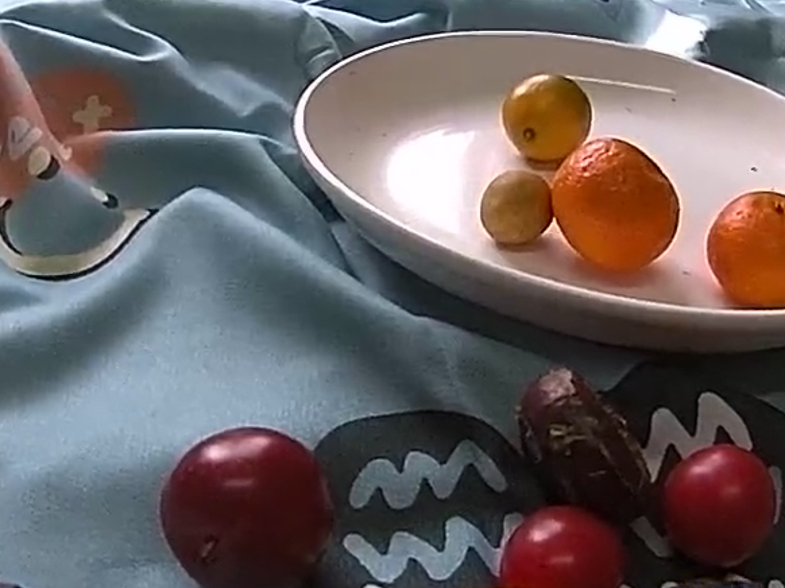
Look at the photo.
In a swap of the dark round fruit at (243, 507) and the orange at (618, 208), is the dark round fruit at (243, 507)'s trip across the image toward the right or left?
Right.

Which way would a fan aimed from the dark round fruit at (243, 507) at the orange at (618, 208) push the air, right or left as seen by the camera?
Right.

